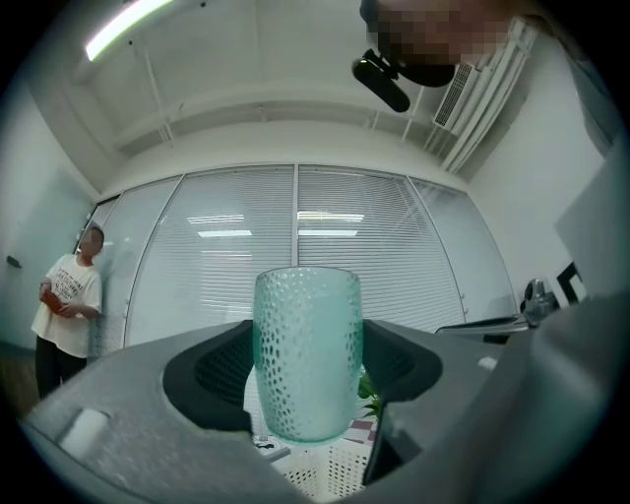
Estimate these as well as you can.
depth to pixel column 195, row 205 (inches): 36.5
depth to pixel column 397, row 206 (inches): 42.5
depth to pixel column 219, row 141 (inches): 54.8
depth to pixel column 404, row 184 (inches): 48.8
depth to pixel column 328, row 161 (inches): 49.4
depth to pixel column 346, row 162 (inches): 50.3
